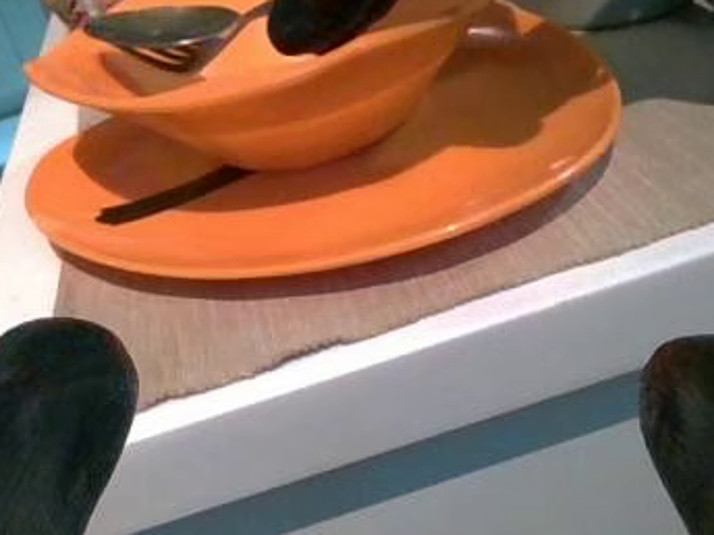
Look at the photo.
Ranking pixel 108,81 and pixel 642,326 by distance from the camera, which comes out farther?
Pixel 108,81
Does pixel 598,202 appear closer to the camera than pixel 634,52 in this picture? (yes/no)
Yes
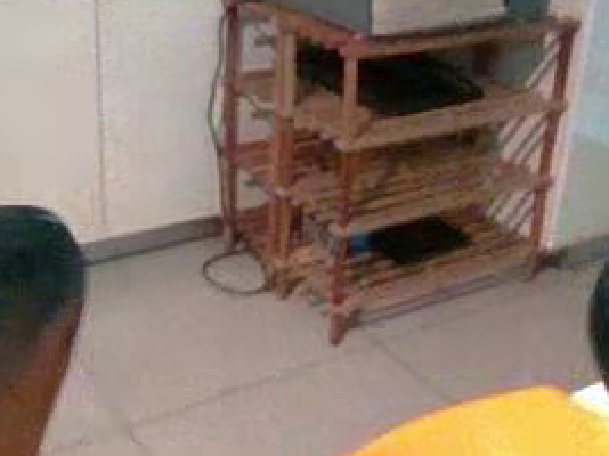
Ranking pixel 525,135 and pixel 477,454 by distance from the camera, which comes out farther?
Pixel 525,135
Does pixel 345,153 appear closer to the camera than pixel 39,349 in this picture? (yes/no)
No
